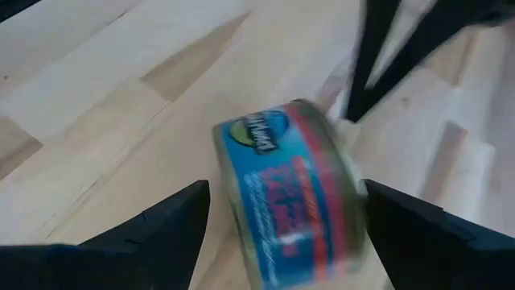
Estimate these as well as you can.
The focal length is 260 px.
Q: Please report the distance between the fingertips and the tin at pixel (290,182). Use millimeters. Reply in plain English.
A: From the fingertips, the distance to the tin at pixel (290,182) comes to 18mm.
